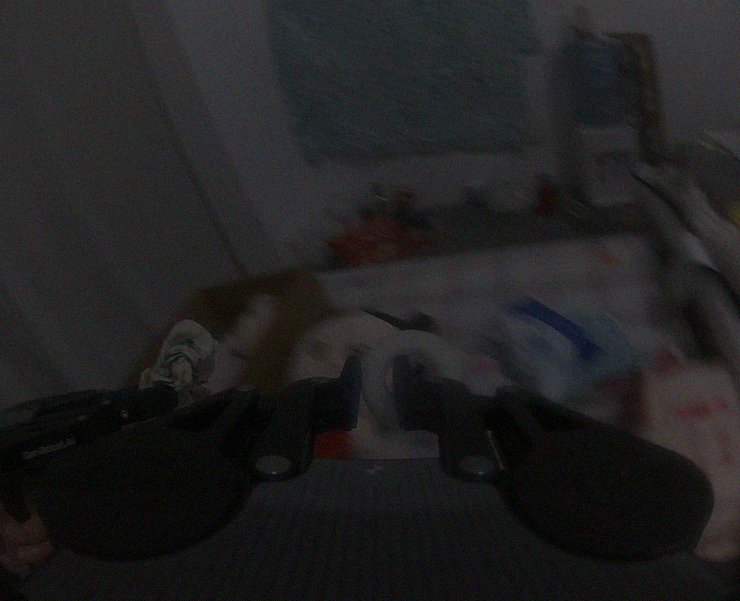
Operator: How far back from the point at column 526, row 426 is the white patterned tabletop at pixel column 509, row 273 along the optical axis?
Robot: 44.2 centimetres
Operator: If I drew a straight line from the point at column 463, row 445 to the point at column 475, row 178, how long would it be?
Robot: 184.3 centimetres
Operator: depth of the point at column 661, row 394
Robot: 21.7 centimetres
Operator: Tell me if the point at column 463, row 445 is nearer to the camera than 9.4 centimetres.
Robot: yes
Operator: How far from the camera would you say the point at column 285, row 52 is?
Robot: 154.3 centimetres
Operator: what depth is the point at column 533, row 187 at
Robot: 153.8 centimetres
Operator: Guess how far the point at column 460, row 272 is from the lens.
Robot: 56.1 centimetres
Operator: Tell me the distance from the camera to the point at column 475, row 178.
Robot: 173.1 centimetres
